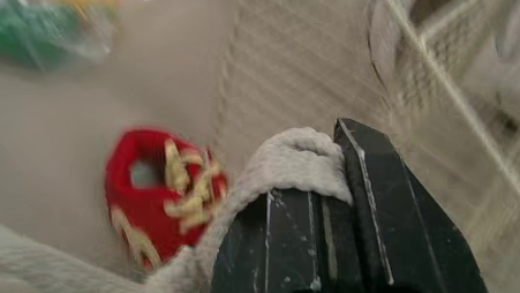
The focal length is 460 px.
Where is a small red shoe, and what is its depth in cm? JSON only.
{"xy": [161, 216], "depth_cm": 25.9}
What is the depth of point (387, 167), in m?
0.072
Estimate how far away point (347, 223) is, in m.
0.066
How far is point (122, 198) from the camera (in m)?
0.269
